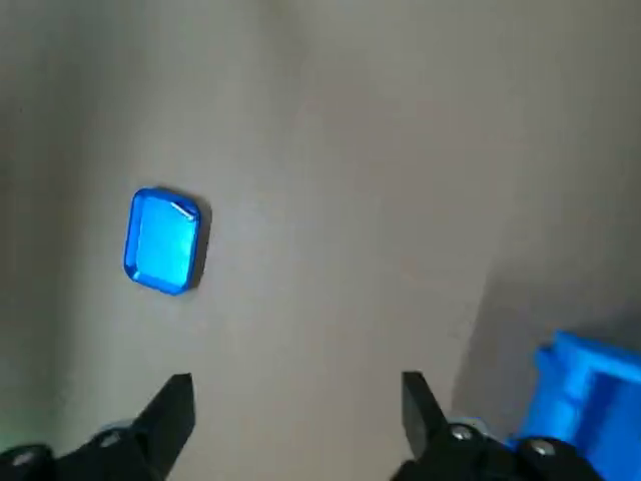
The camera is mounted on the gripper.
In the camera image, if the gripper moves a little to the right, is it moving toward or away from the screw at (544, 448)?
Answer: toward
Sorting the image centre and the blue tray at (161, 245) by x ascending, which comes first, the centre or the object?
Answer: the object
